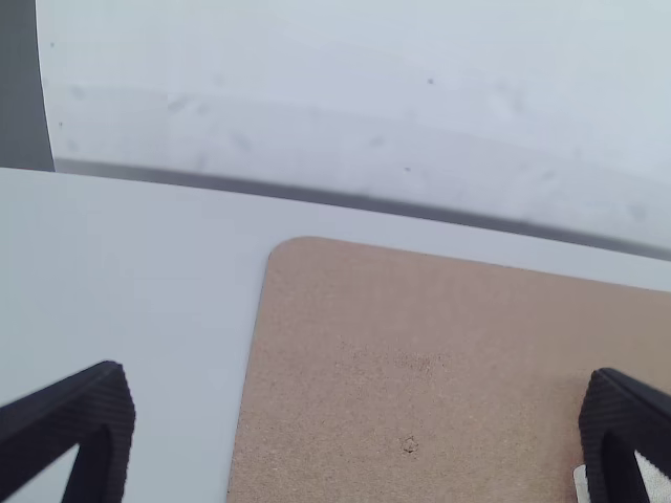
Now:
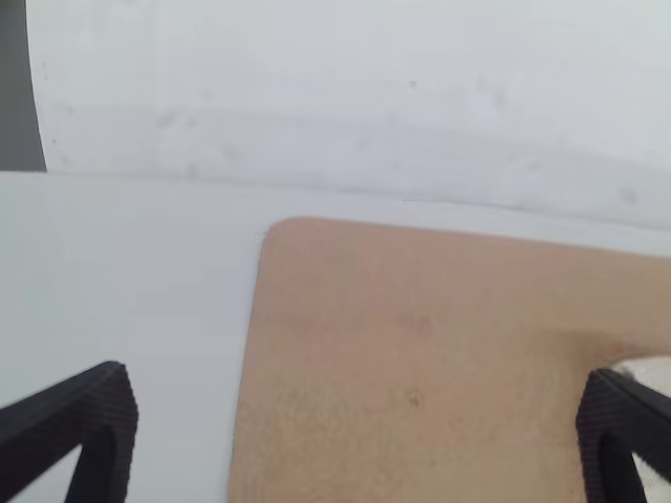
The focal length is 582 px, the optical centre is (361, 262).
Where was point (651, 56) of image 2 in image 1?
out of view
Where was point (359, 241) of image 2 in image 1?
[363, 270]
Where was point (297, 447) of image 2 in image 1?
[290, 493]
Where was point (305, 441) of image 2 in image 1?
[298, 487]
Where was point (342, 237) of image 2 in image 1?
[347, 264]
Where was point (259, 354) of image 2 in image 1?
[256, 393]
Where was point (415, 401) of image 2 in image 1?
[409, 450]
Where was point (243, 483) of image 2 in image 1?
out of view
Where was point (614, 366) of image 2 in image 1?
hidden
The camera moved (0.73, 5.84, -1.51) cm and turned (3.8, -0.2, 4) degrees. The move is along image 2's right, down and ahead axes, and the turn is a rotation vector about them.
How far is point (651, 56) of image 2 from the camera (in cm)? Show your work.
Same point in image 1: out of view, so can't triangulate
Depth ≈ 51.1 cm
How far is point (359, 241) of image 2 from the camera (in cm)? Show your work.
Same point in image 1: (363, 270)
Lens distortion: small
Without the rotation = (363, 270) rotated by (-3.8, 0.2, -4) degrees = (367, 308)
Parallax in y = 308 - 241 = 67 px
Pixels from centre = 308 - 262 = 46 px
Depth = (focal length × move down - pixels from centre × move ahead) / parallax = (582 × 5.84 - 46 × (-1.51)) / 67 = (3398.88 - (-69.46)) / 67 = 3468.34 / 67 = 51.8 cm
